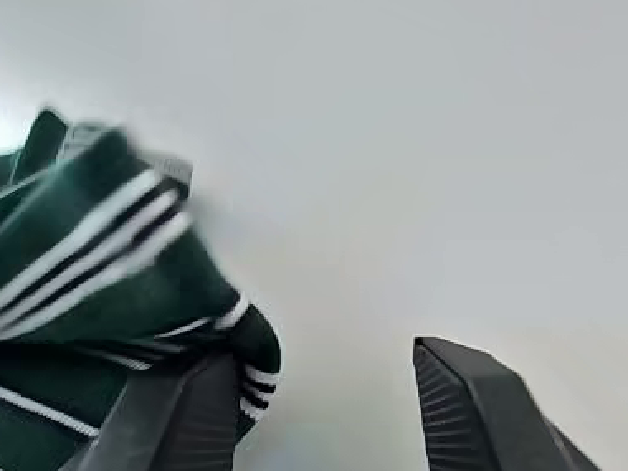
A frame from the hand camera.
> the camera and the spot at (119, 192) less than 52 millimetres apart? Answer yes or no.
No.
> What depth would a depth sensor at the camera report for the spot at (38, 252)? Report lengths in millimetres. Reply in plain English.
The estimated depth of the spot at (38, 252) from the camera is 80 millimetres.
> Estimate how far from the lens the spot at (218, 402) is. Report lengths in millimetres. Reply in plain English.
From where the picture was taken, the spot at (218, 402) is about 76 millimetres away.
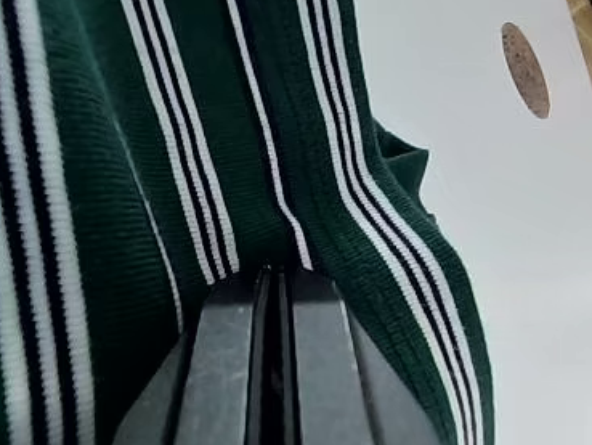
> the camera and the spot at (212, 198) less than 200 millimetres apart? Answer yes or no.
Yes.
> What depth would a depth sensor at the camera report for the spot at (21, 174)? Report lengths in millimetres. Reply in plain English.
The estimated depth of the spot at (21, 174) from the camera is 73 millimetres.
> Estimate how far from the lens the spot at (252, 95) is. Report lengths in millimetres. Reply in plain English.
From where the picture was taken, the spot at (252, 95) is about 116 millimetres away.
